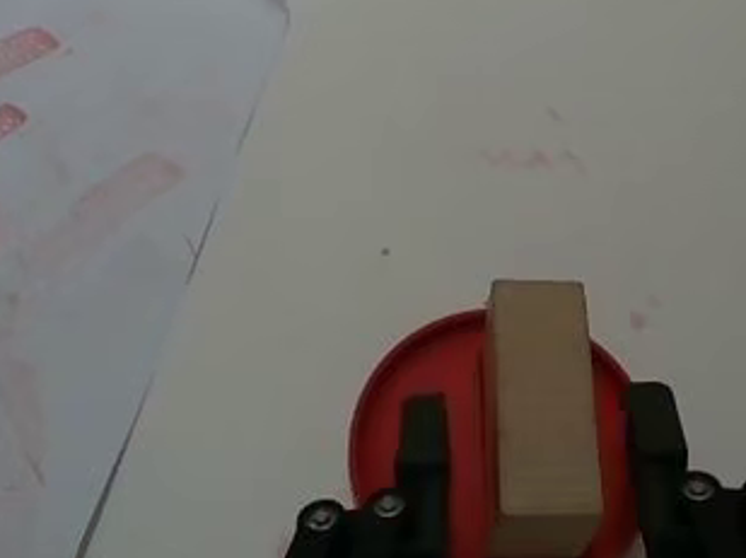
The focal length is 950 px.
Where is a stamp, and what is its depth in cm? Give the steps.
Location: (539, 414)
Edges: (496, 420), (595, 419)
Size in pixels = sqrt((595 - 496)^2 + (420 - 419)^2) = 99 px
Actual size ≈ 1.7 cm
Depth = focal length * actual size / size in pixels = 950 * 1.7 / 99 = 16.3 cm
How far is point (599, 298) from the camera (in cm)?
23.2
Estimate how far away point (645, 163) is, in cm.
25.6
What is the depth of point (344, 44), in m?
0.272
